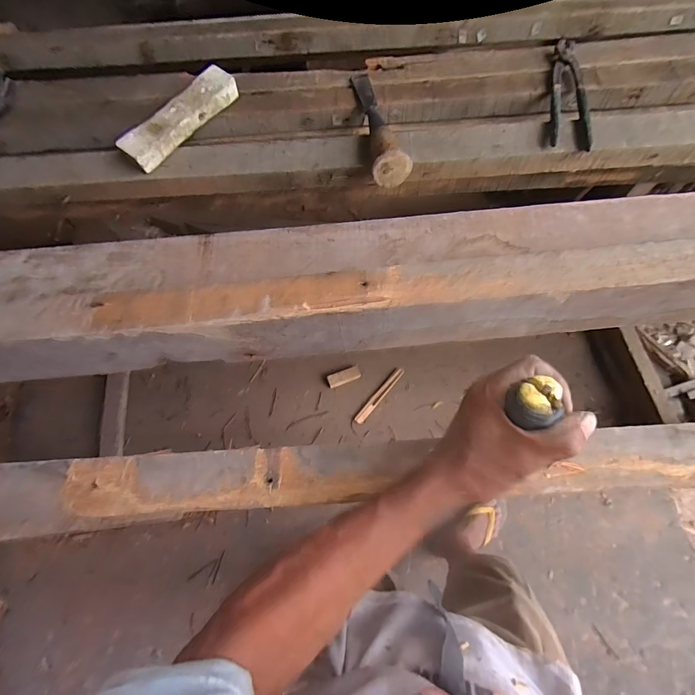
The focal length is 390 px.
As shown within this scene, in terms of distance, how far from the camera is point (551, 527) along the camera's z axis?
1.151 m

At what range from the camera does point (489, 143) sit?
0.551 m

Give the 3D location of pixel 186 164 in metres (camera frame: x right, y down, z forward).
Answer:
(-0.228, -0.259, 0.549)

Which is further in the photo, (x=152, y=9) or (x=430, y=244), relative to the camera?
(x=152, y=9)

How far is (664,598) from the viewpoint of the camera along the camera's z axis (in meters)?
1.098

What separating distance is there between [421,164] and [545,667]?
650 millimetres

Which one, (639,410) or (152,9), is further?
(152,9)

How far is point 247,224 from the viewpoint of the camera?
4.940 ft

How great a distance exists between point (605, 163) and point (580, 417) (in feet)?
1.530

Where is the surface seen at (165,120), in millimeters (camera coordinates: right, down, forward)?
(-249, -311, 530)

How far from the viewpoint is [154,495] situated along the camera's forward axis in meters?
0.383

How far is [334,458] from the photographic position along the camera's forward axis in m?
0.387

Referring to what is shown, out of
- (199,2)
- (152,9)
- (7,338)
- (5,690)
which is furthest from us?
(152,9)

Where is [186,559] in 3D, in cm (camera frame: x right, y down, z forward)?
(-46.9, 61.8, 112.9)

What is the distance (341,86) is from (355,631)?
73.8 centimetres

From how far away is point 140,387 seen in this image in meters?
1.236

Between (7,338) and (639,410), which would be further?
(639,410)

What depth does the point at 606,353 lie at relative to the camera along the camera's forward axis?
1248 mm

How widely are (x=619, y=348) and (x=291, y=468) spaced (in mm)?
1235

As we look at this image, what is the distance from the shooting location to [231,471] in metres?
0.385

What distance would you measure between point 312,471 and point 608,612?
1195 millimetres

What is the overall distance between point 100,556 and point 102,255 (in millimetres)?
1008

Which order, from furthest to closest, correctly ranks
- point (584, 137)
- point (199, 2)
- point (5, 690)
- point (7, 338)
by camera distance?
point (199, 2) > point (5, 690) > point (584, 137) > point (7, 338)
